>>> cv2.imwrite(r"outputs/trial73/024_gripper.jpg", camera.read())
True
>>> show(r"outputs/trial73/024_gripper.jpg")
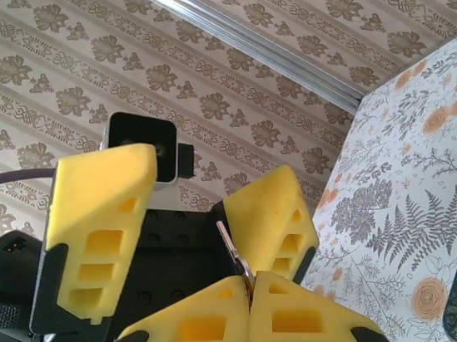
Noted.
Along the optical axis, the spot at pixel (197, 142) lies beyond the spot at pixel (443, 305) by 0.467 metres.
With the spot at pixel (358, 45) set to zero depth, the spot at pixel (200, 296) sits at -0.562 metres.
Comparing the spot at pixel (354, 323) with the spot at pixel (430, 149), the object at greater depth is the spot at pixel (430, 149).
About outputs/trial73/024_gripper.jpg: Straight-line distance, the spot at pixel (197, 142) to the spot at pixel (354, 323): 0.693 metres.
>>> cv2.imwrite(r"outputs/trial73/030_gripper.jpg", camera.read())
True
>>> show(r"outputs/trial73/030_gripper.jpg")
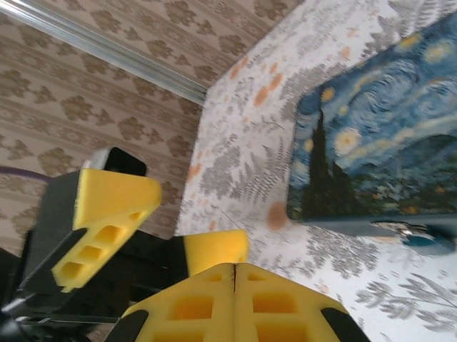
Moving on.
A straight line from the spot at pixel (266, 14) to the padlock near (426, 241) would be 0.541 metres long.
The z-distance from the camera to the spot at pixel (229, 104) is 0.622 metres.
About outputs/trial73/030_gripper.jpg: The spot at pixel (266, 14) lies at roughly 0.574 metres from the camera.
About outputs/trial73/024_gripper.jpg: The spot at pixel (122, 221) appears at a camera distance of 0.101 metres.
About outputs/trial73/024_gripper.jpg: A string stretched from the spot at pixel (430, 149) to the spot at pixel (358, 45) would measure 0.335 metres.
